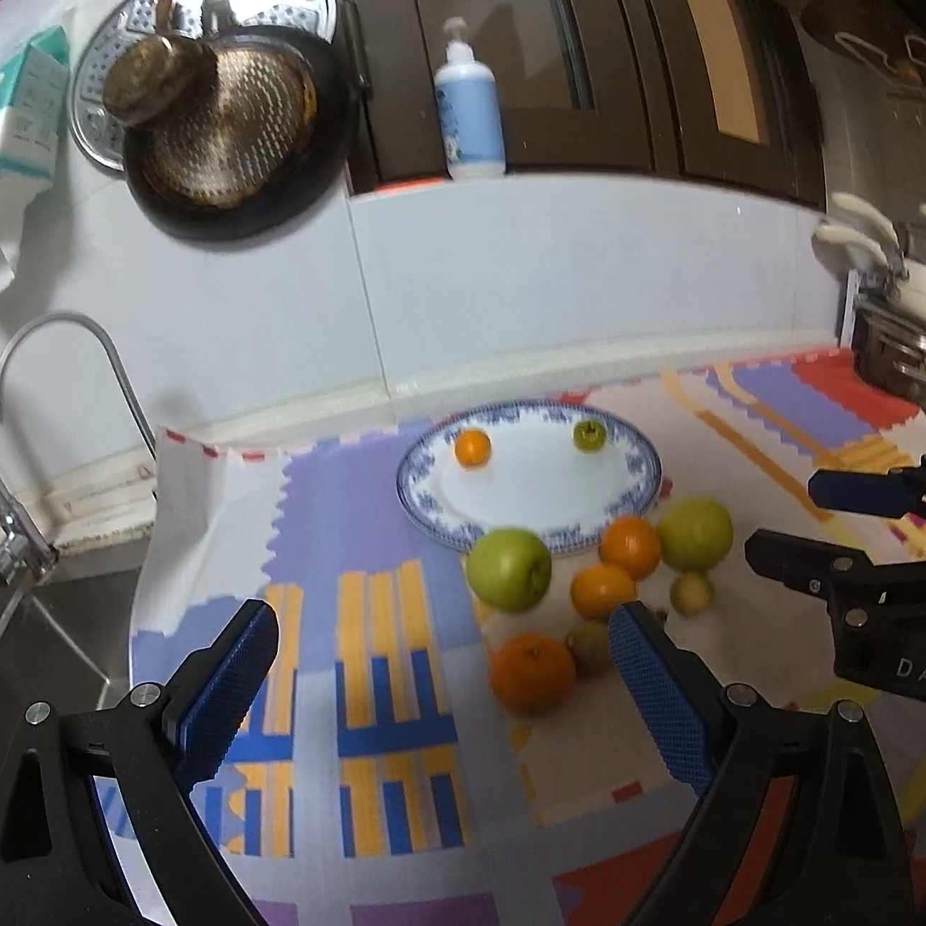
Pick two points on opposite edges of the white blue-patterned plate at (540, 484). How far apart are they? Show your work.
Real size ≈ 21.5 cm
Edge pixels: (398, 471), (659, 481)
Size in pixels = √((659 - 398)² + (481 - 471)²) = 261 px
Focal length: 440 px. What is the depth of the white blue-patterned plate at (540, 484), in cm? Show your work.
Depth = focal length × real size / size in pixels = 440 × 21.5 / 261 = 36.2 cm
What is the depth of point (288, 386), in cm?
42.5
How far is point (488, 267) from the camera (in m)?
0.388
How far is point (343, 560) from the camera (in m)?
0.311
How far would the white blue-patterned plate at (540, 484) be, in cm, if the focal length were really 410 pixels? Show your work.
Depth = focal length × real size / size in pixels = 410 × 21.5 / 261 = 33.8 cm
